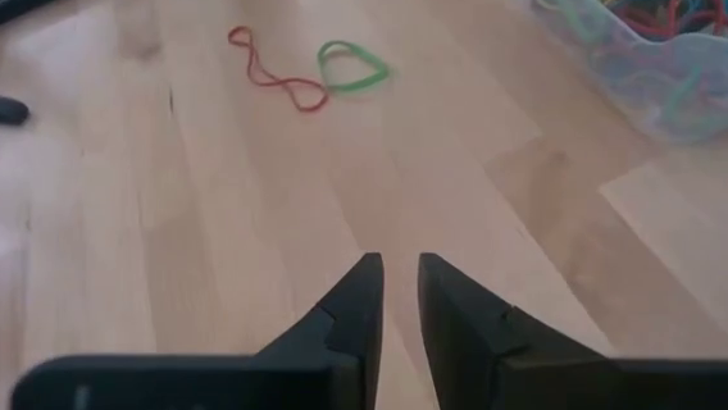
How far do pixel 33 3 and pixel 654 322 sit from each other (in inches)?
28.32

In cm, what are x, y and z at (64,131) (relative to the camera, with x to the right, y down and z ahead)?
(-28.1, -6.9, 38.4)

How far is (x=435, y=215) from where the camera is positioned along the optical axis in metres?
0.258

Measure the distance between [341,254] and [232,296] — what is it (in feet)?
0.242

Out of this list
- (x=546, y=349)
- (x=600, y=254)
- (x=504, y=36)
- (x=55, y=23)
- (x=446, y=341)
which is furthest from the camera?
(x=55, y=23)

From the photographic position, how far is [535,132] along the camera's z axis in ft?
0.900

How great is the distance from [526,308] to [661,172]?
0.116m

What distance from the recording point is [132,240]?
0.300 m

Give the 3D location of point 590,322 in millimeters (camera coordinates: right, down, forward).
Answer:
(114, 59, 209)

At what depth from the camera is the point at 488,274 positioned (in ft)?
0.762

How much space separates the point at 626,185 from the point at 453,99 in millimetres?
125

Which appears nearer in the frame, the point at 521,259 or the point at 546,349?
the point at 546,349

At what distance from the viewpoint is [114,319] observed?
0.881 ft

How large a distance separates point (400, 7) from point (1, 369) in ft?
1.332

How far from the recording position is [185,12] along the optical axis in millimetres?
444

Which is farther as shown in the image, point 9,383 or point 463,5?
point 463,5

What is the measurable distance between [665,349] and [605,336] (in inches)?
1.01

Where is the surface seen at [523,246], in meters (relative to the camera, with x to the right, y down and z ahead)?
(0.090, 0.024, 0.236)

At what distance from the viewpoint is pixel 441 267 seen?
3.80 inches

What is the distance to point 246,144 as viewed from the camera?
1.065 ft

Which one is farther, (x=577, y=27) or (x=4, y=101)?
(x=4, y=101)

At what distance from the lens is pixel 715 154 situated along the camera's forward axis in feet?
0.789

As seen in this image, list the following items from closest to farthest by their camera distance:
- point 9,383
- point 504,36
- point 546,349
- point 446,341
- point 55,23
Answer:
point 546,349 < point 446,341 < point 9,383 < point 504,36 < point 55,23
